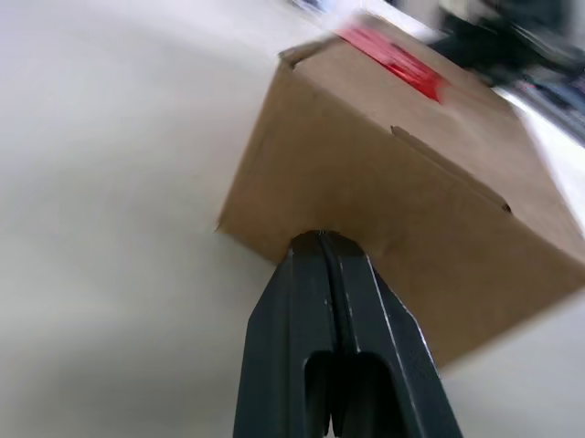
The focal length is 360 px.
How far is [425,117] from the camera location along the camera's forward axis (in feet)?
0.320

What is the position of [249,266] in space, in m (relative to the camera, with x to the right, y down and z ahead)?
(-0.012, 0.013, 0.105)

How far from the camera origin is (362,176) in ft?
0.282

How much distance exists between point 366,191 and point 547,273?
0.148 feet

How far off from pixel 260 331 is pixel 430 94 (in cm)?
10.3

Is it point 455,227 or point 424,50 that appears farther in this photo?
point 424,50

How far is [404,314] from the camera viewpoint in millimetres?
65

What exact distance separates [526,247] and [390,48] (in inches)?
3.89

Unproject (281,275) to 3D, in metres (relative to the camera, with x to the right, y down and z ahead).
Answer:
(-0.002, 0.011, 0.070)

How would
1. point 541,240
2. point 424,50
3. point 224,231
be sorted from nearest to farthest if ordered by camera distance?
point 541,240
point 224,231
point 424,50

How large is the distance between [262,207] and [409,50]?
111 mm

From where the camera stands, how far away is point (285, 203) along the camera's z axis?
97mm

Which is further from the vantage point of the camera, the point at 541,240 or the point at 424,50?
the point at 424,50

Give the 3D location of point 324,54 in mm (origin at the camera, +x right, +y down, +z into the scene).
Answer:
(9, -46, 98)

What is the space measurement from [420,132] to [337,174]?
0.073 ft

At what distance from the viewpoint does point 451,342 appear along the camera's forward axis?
102mm

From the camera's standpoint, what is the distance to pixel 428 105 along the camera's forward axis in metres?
0.110

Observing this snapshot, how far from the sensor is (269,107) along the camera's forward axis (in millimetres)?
85

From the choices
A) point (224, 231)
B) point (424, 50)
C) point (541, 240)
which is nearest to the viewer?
point (541, 240)

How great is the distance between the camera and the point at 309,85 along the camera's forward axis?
7.9cm

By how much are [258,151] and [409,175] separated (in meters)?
0.037

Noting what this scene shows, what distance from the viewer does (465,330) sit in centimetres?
9.8
